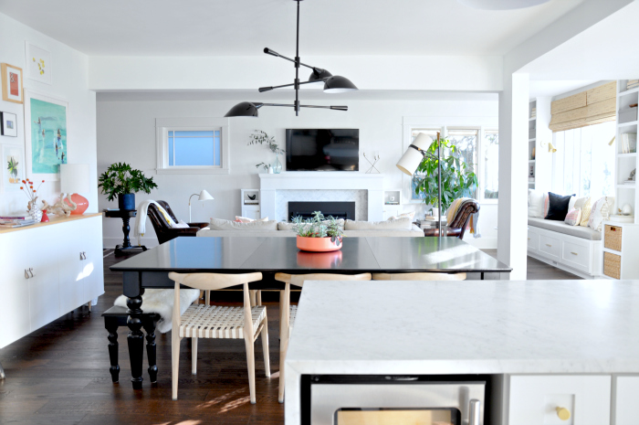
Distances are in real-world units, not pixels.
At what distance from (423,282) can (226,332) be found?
1.23 metres

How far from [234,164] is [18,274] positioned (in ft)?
16.4

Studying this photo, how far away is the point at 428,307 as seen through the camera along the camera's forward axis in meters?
1.25

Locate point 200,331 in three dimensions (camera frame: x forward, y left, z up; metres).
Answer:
(2.42, 0.61, -0.61)

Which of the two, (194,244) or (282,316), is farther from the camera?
(194,244)

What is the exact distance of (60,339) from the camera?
3.45m

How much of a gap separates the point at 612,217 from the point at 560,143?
2.53 metres

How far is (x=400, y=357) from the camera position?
0.90m

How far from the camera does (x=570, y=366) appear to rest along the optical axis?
886 mm

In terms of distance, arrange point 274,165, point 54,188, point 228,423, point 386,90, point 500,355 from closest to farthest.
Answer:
point 500,355 < point 228,423 < point 54,188 < point 386,90 < point 274,165

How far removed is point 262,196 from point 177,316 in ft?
17.7

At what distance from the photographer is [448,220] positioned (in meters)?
6.18

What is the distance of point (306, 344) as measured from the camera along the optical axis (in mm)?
970

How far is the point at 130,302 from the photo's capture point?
2.52 metres

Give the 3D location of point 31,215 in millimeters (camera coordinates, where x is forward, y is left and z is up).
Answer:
(3451, 2095, -20)

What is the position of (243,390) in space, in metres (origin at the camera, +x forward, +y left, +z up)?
(2.61, 0.42, -0.98)

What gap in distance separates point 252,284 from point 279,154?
5.64 metres

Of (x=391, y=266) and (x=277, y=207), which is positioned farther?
(x=277, y=207)

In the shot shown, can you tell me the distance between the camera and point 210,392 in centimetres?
258

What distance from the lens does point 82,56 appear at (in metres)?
5.04

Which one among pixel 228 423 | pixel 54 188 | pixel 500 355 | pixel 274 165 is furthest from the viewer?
pixel 274 165

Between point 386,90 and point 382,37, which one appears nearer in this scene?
point 382,37

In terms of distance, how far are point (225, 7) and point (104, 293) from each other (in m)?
3.06
